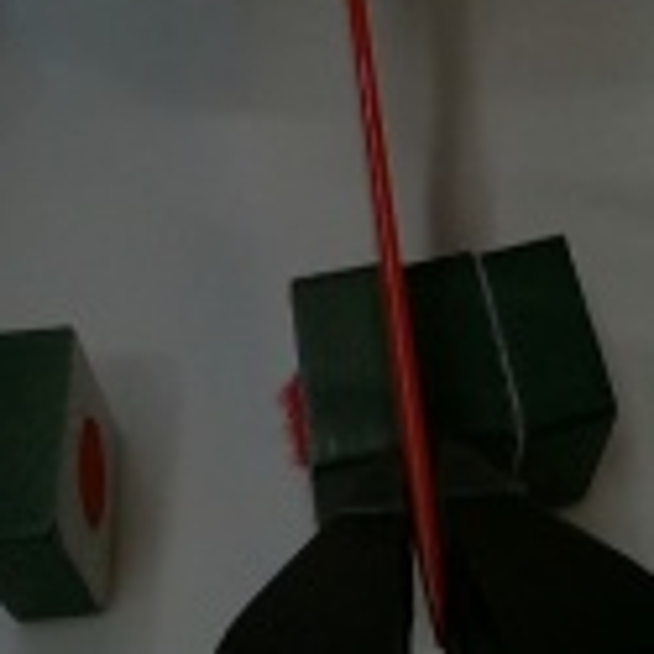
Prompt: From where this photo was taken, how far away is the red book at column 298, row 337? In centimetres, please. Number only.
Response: not in view

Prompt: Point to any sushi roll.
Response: column 457, row 379

